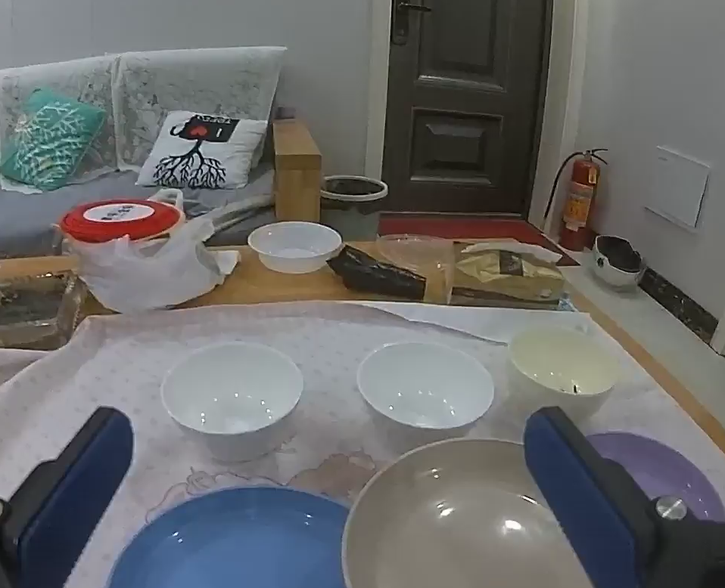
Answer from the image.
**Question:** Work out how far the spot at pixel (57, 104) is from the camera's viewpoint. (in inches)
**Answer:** The camera is 52.7 in from the spot at pixel (57, 104).

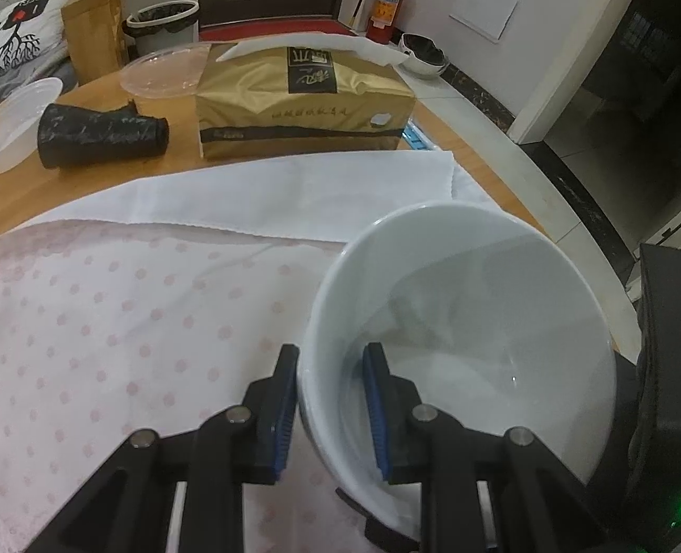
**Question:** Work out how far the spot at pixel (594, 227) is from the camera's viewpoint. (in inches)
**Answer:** The camera is 42.9 in from the spot at pixel (594, 227).

